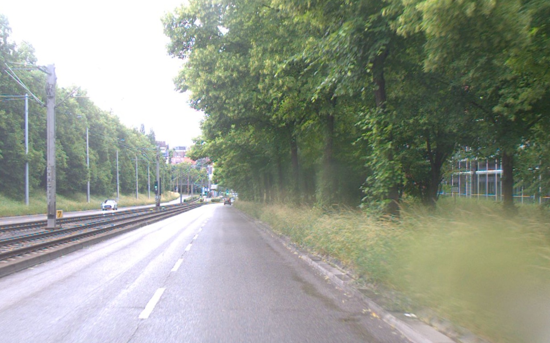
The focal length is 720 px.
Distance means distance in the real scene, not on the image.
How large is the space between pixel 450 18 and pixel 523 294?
18.9 ft

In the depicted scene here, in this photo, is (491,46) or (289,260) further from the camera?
(289,260)

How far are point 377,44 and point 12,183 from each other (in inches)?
2485

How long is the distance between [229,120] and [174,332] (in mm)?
28575

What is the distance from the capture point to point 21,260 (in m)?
15.0

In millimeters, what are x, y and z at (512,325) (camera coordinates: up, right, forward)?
(-1335, 2145, 6606)

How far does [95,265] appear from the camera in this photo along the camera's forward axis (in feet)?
51.9

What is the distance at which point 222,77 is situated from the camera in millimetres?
23935

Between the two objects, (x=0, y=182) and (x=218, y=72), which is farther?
(x=0, y=182)

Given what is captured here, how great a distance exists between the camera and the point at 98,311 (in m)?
9.56

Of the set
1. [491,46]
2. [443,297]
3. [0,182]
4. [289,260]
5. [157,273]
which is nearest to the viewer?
[443,297]

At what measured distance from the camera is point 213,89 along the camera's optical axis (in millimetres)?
24266

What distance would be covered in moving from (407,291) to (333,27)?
7.90 metres

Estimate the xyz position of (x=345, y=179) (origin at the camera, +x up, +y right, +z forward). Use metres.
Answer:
(-0.57, 5.37, 55.62)

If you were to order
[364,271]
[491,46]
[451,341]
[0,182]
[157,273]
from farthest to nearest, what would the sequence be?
[0,182], [157,273], [491,46], [364,271], [451,341]

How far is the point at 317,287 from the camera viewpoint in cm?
1261

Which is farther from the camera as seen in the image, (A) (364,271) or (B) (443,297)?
(A) (364,271)

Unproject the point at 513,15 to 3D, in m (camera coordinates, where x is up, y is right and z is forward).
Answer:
(2.59, 4.15, 12.90)

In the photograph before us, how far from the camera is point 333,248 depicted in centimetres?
1582

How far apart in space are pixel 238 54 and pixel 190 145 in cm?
2809

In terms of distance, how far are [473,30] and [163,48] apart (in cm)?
1540

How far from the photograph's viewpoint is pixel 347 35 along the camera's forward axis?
568 inches

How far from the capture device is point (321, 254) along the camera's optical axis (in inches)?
706
